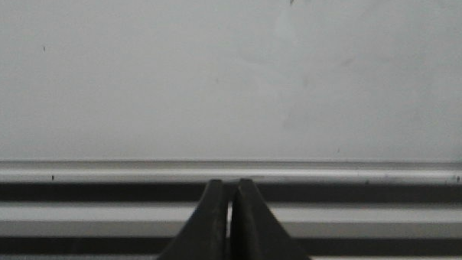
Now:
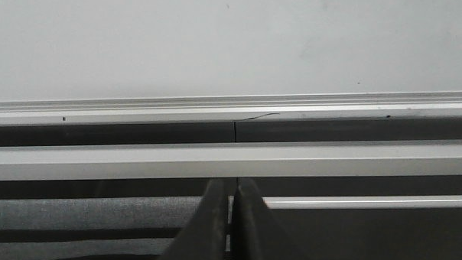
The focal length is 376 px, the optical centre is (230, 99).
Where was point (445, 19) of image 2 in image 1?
[416, 97]
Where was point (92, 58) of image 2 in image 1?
[84, 121]
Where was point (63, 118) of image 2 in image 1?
[52, 176]
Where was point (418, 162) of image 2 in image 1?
[396, 226]
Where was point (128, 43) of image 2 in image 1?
[120, 108]
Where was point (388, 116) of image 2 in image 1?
[367, 182]
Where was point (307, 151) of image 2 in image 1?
[290, 213]
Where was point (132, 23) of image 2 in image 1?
[125, 90]
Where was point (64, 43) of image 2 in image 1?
[58, 106]
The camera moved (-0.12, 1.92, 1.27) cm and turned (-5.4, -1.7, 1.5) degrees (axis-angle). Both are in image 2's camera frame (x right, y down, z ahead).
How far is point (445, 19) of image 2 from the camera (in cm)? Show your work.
Match in image 1: (416, 97)
Lens distortion: small
Without the rotation = (416, 97) rotated by (5.4, 1.7, -1.5) degrees = (431, 56)
Shift in y = 56 − 19 = 37 px
Pixels from centre = 56 − 99 = -43 px
Depth = (focal length × move down − pixels from centre × move ahead) / shift = (376 × 1.92 − (-43) × 1.27) / 37 = (721.92 − (-54.61)) / 37 = 776.53 / 37 = 21.0 cm
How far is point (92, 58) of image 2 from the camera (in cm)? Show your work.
Match in image 1: (84, 121)
Lens distortion: small
Without the rotation = (84, 121) rotated by (5.4, 1.7, -1.5) degrees = (97, 89)
Shift in y = 89 − 58 = 31 px
Pixels from centre = 89 − 99 = -10 px
Depth = (focal length × move down − pixels from centre × move ahead) / shift = (376 × 1.92 − (-10) × 1.27) / 31 = (721.92 − (-12.7)) / 31 = 734.62 / 31 = 23.7 cm
